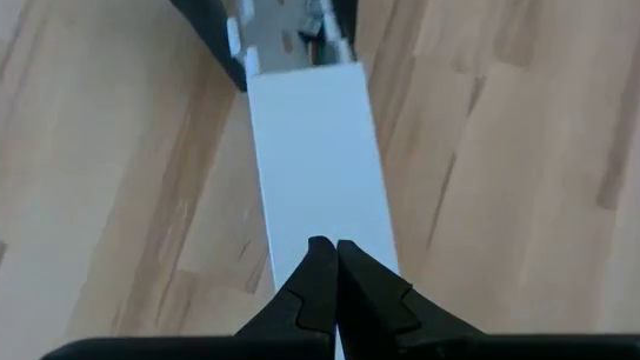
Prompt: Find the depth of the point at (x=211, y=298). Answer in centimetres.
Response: 19.5 cm

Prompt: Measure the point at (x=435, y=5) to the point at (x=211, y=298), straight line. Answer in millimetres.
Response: 209 mm

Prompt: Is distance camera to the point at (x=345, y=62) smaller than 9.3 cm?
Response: nope

